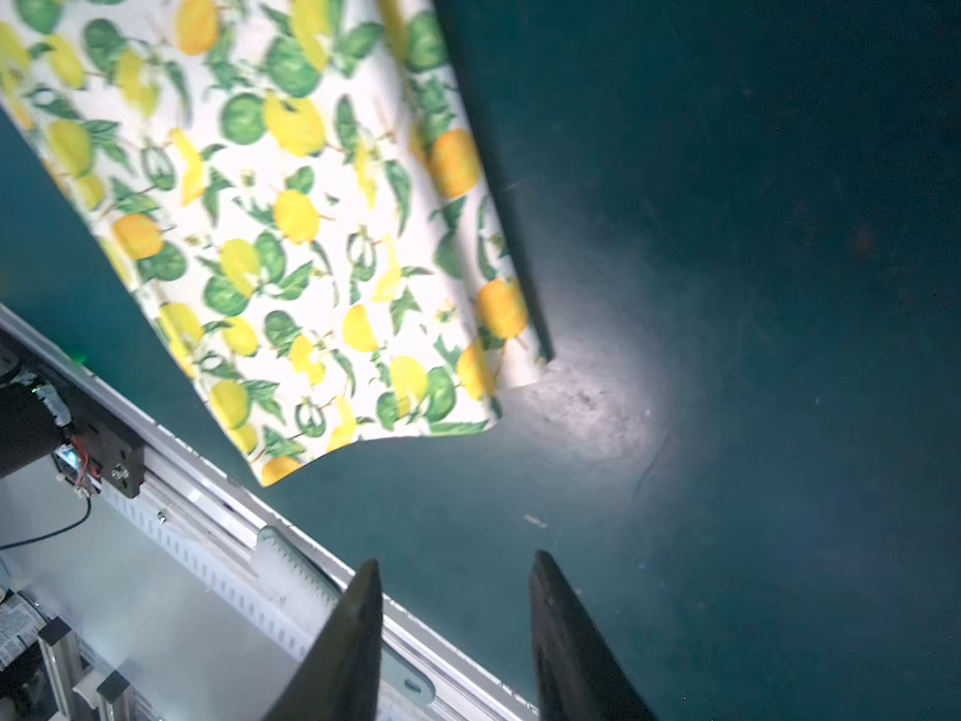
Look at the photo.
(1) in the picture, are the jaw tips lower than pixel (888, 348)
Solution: yes
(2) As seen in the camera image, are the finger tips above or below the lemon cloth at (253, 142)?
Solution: below
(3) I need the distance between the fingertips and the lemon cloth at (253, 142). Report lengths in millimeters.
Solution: 173
